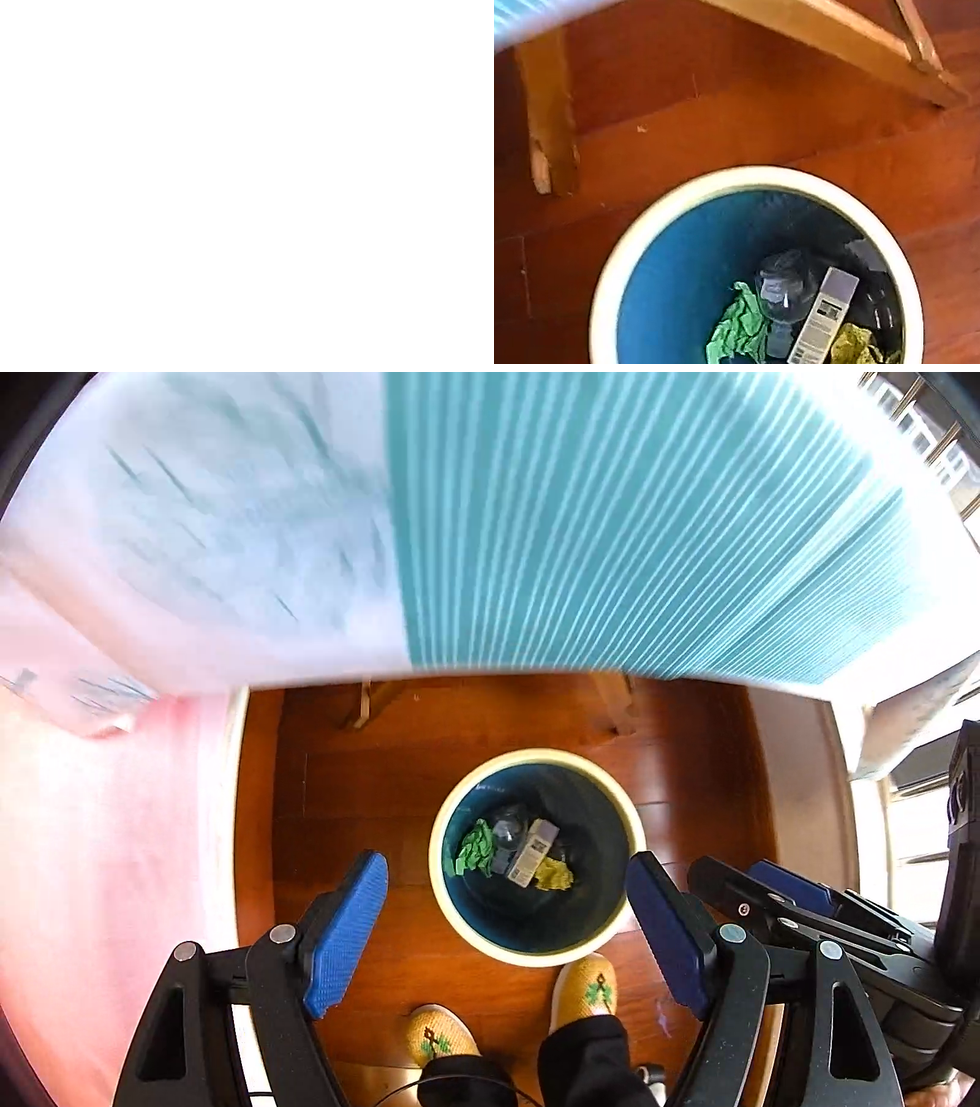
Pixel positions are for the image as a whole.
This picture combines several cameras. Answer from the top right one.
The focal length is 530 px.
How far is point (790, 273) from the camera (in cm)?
56.5
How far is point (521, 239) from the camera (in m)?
0.743
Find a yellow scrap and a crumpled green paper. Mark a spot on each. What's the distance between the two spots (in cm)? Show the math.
Yellow scrap: at (855, 348), depth ≈ 53.2 cm
Crumpled green paper: at (731, 328), depth ≈ 58.2 cm
Gap across the image ≈ 12.9 cm
Depth gap = 58.2 − 53.2 = 5.0 cm
Total distance = √(gap across the image² + depth gap²) = √(12.9² + 5.0²) = 13.8 cm
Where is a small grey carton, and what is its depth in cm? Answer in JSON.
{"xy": [824, 318], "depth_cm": 54.3}
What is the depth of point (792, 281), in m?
0.565
